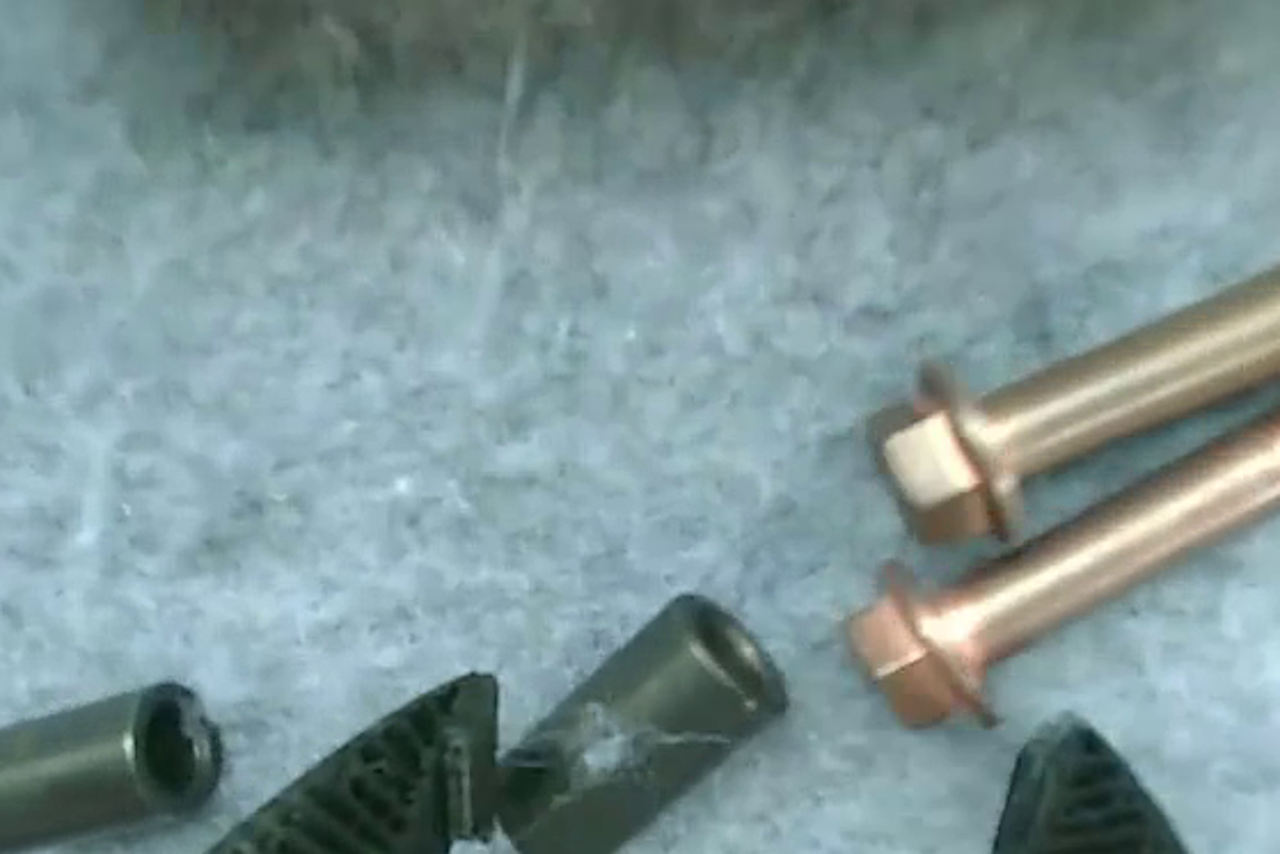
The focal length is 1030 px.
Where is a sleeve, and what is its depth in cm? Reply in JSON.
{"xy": [644, 738], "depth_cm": 11.7}
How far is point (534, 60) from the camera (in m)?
0.11
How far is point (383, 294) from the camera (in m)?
0.12
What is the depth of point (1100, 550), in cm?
10.5
